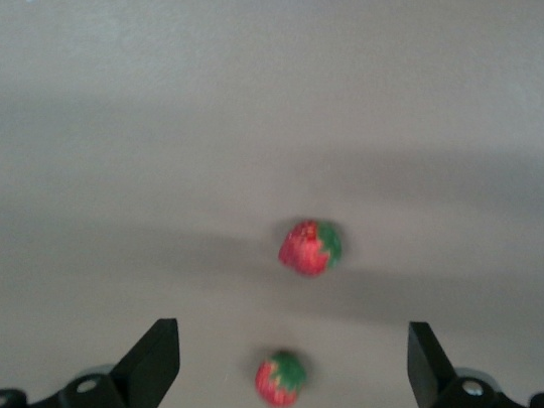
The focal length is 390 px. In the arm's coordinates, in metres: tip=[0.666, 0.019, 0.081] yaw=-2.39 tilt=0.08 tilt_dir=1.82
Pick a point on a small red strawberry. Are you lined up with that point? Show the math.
Small red strawberry: pixel (310, 250)
Going straight down, the gripper lands at: (307, 270)
Error right in the image ~ 0.002 m
Error up in the image ~ 0.012 m
Image right, in the arm's axes = (cos(yaw), sin(yaw)) = (cos(-2.39), sin(-2.39)) = (-0.731, -0.683)
Image up, in the arm's axes = (-sin(yaw), cos(yaw)) = (0.683, -0.731)
Move = error right * image right + error up * image up = 0.002 * (-0.731, -0.683) + 0.012 * (0.683, -0.731) = (0.007, -0.010) m
Target = tip + move = (0.666, 0.019) + (0.007, -0.010) = (0.673, 0.009) m
Distance to move = sqrt(0.007**2 + (-0.010)**2) = 0.012 m
Lined up (within 0.02 m)? 0.012 < 0.02, so yes
